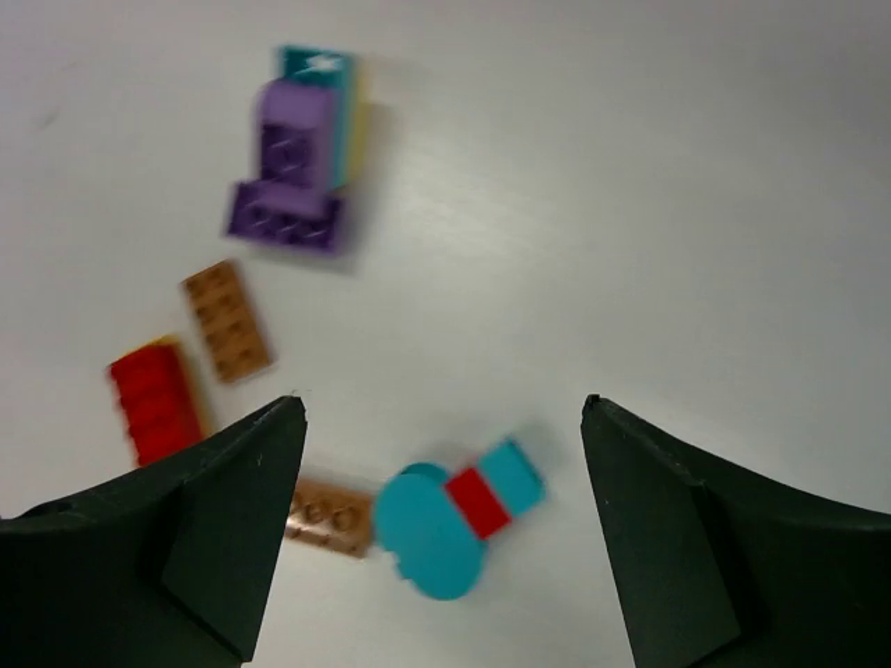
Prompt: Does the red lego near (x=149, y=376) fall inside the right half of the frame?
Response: No.

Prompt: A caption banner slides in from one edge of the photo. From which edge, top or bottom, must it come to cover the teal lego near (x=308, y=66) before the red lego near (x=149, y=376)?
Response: Top.

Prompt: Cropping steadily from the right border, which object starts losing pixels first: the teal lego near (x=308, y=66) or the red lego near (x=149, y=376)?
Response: The teal lego.

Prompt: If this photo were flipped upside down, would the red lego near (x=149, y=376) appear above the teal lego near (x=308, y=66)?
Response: Yes.

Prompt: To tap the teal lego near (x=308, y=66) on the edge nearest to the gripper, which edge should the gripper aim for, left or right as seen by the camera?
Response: Right.

